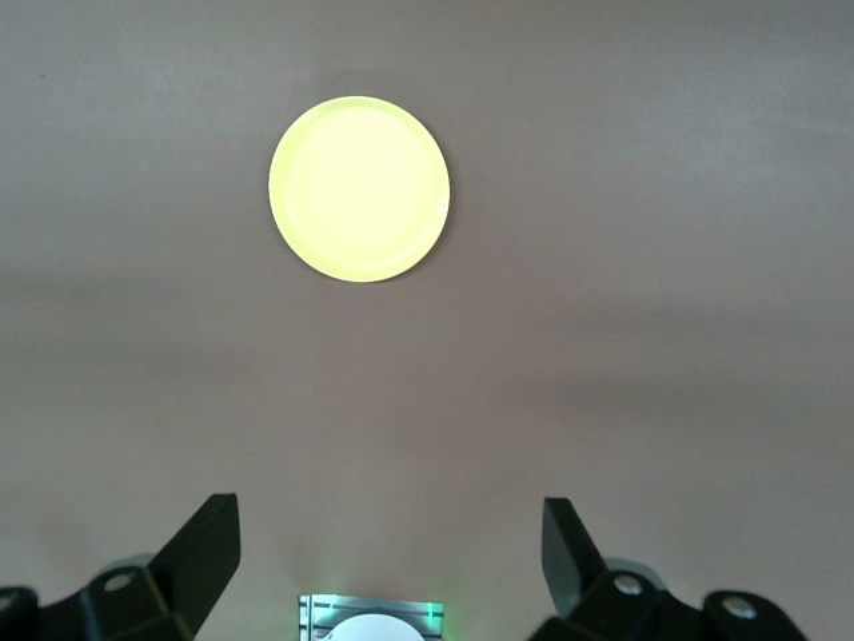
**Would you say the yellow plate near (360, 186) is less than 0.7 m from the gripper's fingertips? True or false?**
True

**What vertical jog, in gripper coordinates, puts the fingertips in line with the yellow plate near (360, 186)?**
Up: 0.157 m

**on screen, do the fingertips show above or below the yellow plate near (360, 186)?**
Below

